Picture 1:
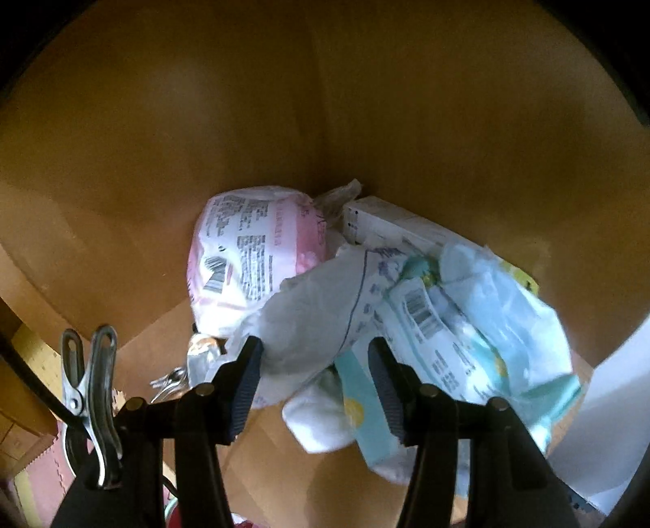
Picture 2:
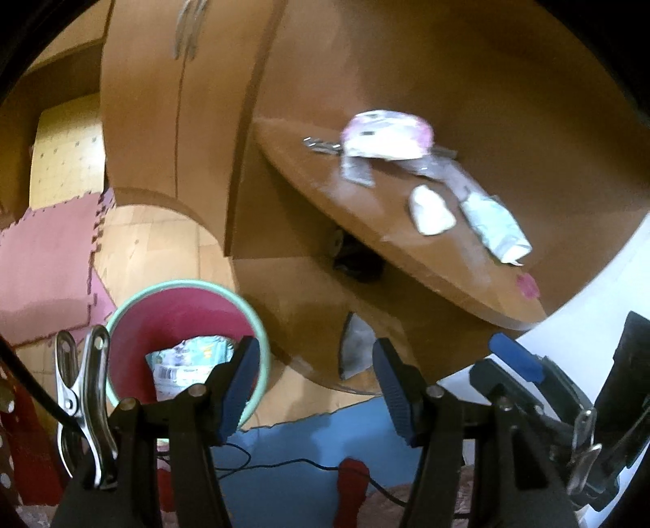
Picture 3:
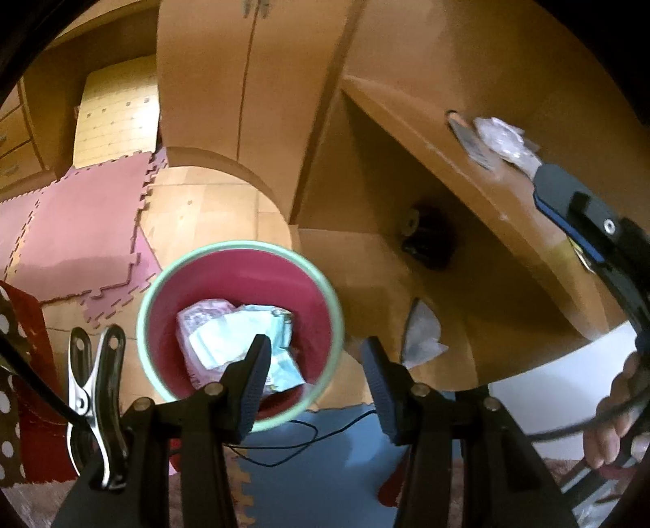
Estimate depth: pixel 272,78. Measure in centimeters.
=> 38.2 centimeters
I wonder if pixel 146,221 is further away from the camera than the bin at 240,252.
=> yes
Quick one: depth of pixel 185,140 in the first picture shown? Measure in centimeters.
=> 18.1 centimeters
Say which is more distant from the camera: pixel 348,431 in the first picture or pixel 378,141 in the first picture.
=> pixel 378,141 in the first picture
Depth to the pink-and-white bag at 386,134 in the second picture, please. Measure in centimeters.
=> 25.5 centimeters
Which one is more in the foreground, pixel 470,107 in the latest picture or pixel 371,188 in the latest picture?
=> pixel 470,107 in the latest picture
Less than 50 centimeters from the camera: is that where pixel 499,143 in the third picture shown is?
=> yes
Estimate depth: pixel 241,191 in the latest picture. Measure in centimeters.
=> 72.1 centimeters
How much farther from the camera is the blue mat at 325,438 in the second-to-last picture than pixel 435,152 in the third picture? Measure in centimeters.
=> 31.7 centimeters
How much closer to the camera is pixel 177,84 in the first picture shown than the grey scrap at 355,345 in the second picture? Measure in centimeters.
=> 36.7 centimeters
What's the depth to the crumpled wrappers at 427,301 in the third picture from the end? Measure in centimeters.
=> 17.1 centimeters
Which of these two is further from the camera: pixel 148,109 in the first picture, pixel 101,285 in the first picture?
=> pixel 101,285 in the first picture
